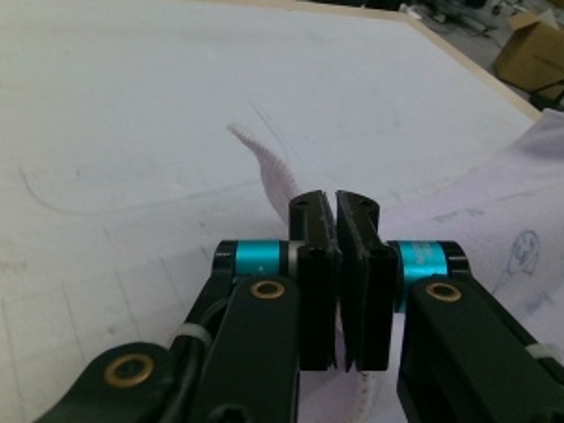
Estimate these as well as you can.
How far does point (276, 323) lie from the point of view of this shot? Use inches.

Approx. 2.4 inches

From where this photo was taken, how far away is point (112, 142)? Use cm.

Approx. 22.0 centimeters

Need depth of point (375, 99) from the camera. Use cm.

Approx. 35.1 centimeters

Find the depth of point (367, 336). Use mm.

Approx. 78 millimeters

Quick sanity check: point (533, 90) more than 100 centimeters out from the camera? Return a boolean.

True

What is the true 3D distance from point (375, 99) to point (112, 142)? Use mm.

Approx. 225 millimeters

